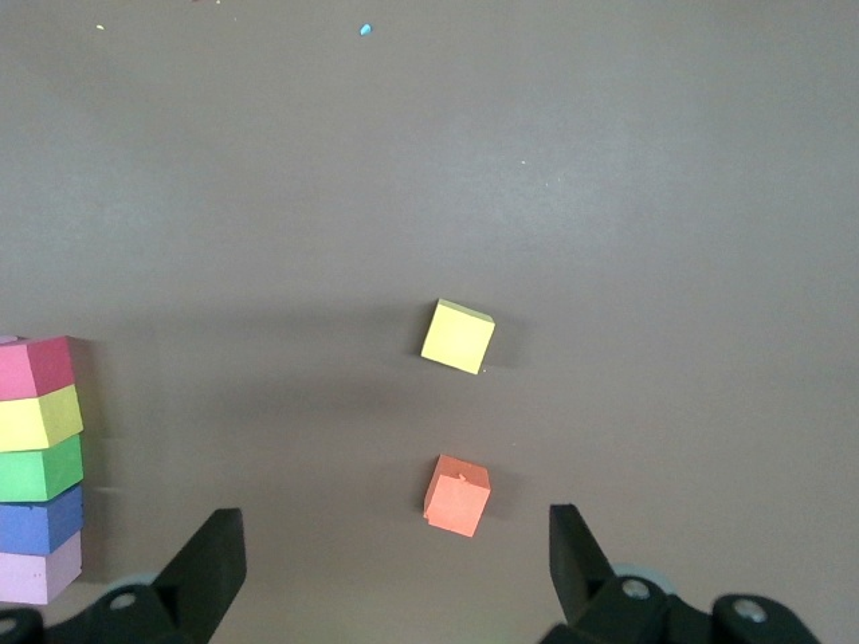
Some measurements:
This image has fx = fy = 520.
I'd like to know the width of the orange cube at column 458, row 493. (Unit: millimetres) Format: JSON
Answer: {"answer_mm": 64}
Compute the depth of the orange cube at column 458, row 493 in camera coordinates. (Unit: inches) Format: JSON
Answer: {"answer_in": 22.5}
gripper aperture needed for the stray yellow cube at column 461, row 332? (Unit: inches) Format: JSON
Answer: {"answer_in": 2.5}
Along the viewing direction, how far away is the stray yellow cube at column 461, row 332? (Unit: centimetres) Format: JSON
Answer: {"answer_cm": 54.3}
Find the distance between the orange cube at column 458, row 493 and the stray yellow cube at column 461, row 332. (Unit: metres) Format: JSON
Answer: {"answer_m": 0.180}
